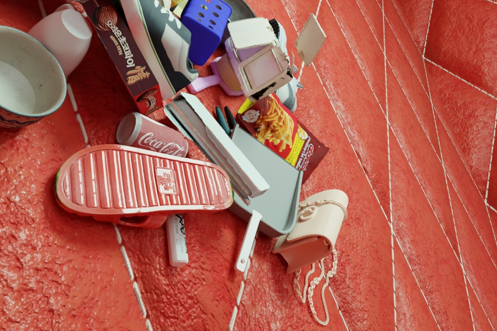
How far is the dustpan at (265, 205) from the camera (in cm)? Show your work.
Edges: (241, 128), (237, 270)
Actual size ≈ 23.8 cm
Apparent size = √((241 - 237)² + (270 - 128)²) = 142 px
Focal length ≈ 470 px
Distance from the camera = focal length × actual size / apparent size = 470 × 23.8 / 142 = 78.8 cm
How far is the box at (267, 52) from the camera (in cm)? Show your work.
Edges: (225, 40), (325, 40)
Actual size ≈ 18.0 cm
Apparent size = 325 - 225 = 100 px
Distance from the camera = focal length × actual size / apparent size = 470 × 18.0 / 100 = 84.6 cm
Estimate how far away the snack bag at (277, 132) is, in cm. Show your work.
Edges: (245, 100), (317, 166)
Actual size ≈ 19.9 cm
Apparent size = √((317 - 245)² + (166 - 100)²) = 98 px
Distance from the camera = focal length × actual size / apparent size = 470 × 19.9 / 98 = 95.4 cm
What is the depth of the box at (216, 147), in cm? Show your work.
Edges: (173, 97), (262, 194)
Actual size ≈ 20.1 cm
Apparent size = √((262 - 173)² + (194 - 97)²) = 132 px
Distance from the camera = focal length × actual size / apparent size = 470 × 20.1 / 132 = 71.6 cm
